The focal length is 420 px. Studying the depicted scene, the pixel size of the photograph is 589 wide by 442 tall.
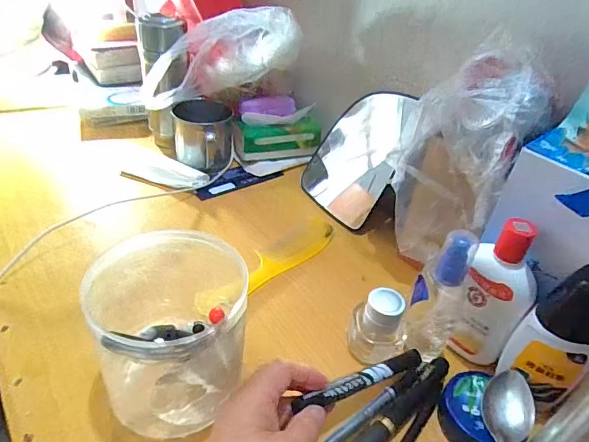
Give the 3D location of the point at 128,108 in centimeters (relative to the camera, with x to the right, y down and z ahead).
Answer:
(-28.1, -18.9, 71.1)

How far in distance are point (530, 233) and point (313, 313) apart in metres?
0.220

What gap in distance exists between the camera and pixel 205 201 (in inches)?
22.85

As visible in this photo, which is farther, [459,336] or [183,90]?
[183,90]

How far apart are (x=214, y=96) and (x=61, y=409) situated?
0.447m

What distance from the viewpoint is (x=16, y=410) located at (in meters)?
0.334

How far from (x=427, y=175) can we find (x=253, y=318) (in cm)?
23.0

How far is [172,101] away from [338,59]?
246mm

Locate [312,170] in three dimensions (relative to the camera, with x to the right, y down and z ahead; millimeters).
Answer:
(30, -87, 717)

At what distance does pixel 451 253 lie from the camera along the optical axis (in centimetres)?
34.9

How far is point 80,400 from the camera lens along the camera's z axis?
34.5 centimetres

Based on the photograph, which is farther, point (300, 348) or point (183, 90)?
point (183, 90)

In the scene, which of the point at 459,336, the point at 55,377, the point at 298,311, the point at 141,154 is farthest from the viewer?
the point at 141,154

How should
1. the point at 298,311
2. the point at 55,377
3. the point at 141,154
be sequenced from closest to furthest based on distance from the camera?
the point at 55,377, the point at 298,311, the point at 141,154

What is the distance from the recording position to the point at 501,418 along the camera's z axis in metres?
0.331

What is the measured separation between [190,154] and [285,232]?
197mm

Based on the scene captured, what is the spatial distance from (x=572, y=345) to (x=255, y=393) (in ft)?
0.786

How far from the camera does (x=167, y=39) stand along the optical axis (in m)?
0.599

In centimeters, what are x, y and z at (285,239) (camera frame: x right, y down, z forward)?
(-1.1, 2.3, 52.9)

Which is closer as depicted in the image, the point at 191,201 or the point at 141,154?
the point at 191,201

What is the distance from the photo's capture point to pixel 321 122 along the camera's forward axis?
2.165ft

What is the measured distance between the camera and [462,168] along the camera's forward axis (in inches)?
15.67

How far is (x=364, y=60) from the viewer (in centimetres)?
57.8
